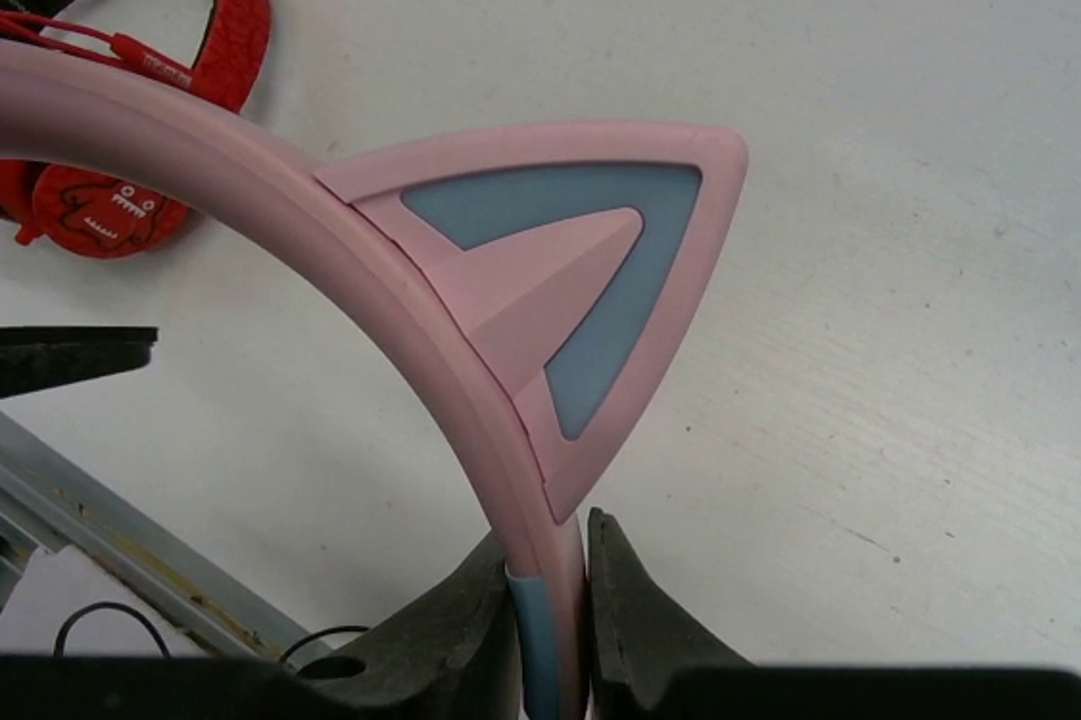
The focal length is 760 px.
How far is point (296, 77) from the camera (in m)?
0.371
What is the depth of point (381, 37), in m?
0.361
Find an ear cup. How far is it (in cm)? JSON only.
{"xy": [98, 214], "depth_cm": 32.4}
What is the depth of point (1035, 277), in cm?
28.2
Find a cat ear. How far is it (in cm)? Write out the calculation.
Location: (567, 240)
Edges: (461, 331), (739, 138)
Apparent size = √((739 − 461)² + (331 − 138)²) = 338 px
True size ≈ 4.1 cm
Distance from the camera = focal length × true size ÷ apparent size = 760 × 4.1 ÷ 338 = 9.2 cm
